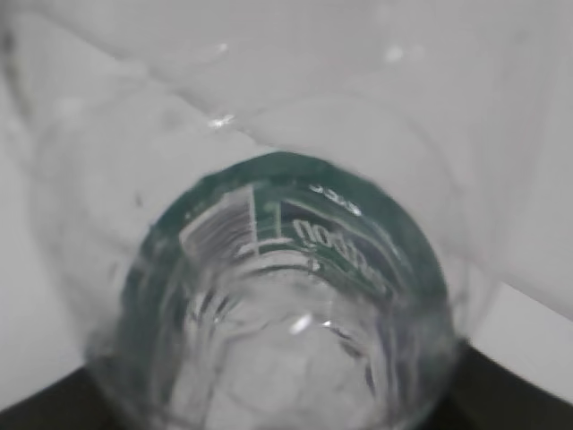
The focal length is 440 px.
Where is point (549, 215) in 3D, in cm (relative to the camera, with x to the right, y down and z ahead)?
(23.3, 1.5, 39.7)

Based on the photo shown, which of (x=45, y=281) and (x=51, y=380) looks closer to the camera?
(x=51, y=380)

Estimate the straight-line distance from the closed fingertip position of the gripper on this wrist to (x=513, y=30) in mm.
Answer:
315

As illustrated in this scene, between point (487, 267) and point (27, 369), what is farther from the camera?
point (487, 267)

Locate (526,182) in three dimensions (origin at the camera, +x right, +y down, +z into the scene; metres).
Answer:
(0.211, -0.014, 0.393)

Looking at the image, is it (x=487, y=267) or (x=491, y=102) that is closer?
(x=491, y=102)

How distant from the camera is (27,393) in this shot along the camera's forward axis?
31.0cm

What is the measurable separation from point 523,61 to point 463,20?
0.056 meters

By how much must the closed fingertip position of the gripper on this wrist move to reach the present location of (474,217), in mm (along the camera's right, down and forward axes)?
(185, -7, 315)

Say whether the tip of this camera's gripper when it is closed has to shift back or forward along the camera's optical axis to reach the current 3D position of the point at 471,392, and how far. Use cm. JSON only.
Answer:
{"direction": "back", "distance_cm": 5.4}

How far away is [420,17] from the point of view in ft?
1.203

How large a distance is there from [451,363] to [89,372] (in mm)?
63

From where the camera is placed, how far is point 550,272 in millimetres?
427

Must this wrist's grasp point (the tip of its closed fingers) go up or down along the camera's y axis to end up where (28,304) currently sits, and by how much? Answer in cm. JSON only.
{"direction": "down", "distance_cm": 6.0}

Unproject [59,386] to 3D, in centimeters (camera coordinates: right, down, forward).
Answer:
(-3.6, 3.0, 6.9)

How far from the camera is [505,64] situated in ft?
1.155

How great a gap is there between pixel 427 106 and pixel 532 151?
95 mm

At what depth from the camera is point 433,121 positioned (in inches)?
16.03

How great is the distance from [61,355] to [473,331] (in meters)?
0.348

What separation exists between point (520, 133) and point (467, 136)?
0.042 metres

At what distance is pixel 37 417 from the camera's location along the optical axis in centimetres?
6.0

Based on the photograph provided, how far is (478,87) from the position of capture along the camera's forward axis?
37.2 cm

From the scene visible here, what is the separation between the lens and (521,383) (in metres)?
0.071

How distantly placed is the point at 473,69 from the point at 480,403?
35.5 centimetres

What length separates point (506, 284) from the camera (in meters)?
0.456

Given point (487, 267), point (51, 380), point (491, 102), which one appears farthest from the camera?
point (487, 267)

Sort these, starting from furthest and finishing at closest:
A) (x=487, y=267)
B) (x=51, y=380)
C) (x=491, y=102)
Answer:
(x=487, y=267), (x=491, y=102), (x=51, y=380)
